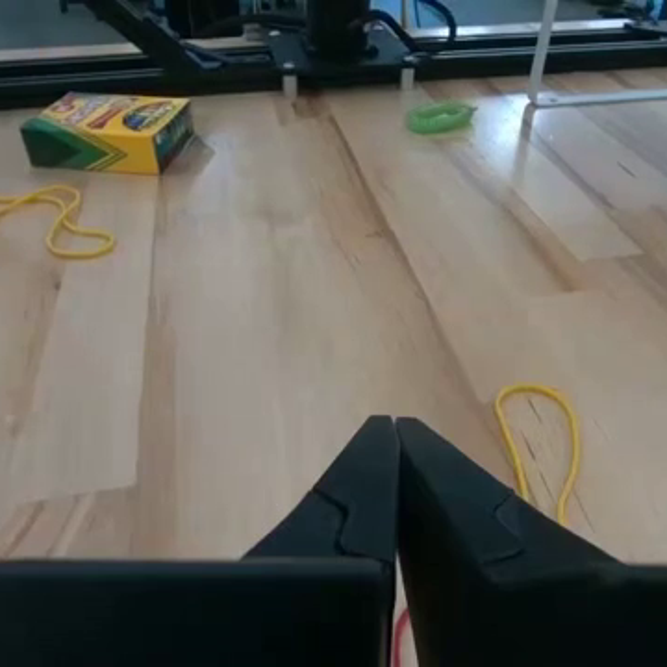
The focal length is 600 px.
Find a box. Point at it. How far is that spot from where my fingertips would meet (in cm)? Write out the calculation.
Where the fingertips would meet: at (403, 438), depth: about 10.9 cm
Box: at (97, 132), depth: about 40.0 cm
Forward = object depth - fingertip depth = 40.0 - 10.9 = 29.1 cm
Right of the fingertips: about -17.7 cm
Down from the fingertips: about -15.5 cm
Straight-line distance = sqrt(forward^2 + right^2 + down^2) = sqrt(29.1^2 + (-17.7)^2 + (-15.5)^2) = 37.4 cm
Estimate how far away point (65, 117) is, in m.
0.417
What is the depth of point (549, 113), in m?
0.500
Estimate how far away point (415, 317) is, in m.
0.293
